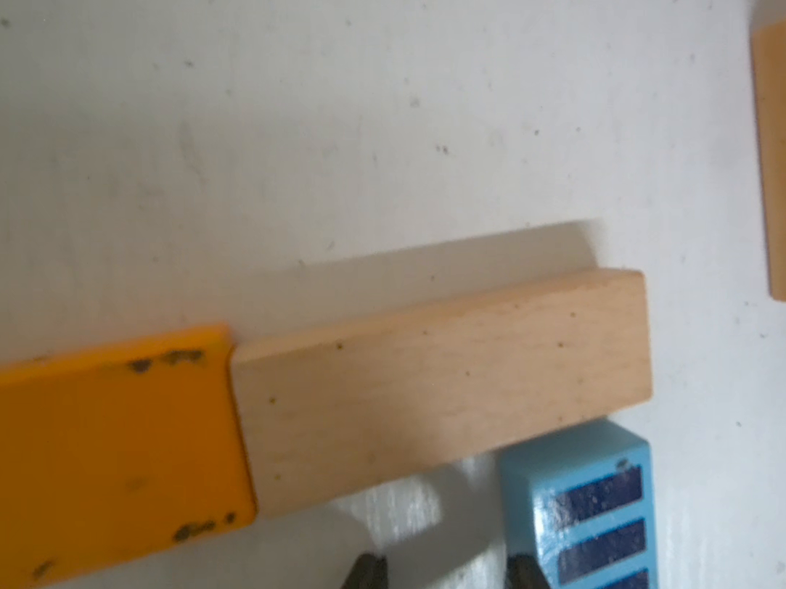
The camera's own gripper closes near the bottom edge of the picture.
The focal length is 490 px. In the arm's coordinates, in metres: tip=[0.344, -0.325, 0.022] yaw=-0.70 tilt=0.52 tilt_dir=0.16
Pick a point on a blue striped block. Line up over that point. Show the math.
Blue striped block: at (591, 564)
Spot straight below the gripper: (442, 565)
Offset right in the picture: about 0.025 m
Offset up in the picture: about 0.003 m
Picture right, in the arm's axes = (cos(yaw), sin(yaw)) = (cos(-0.70), sin(-0.70)) = (0.765, -0.644)
Picture up, in the arm's axes = (-sin(yaw), cos(yaw)) = (0.644, 0.765)
Move = offset right * picture right + offset up * picture up = 0.025 * (0.765, -0.644) + 0.003 * (0.644, 0.765) = (0.021, -0.014) m
Goal = tip + move = (0.344, -0.325) + (0.021, -0.014) = (0.365, -0.339) m
Length of the move = sqrt(0.021^2 + (-0.014)^2) = 0.025 m
Lined up before the move (within 0.02 m)? 0.025 >= 0.02, so no
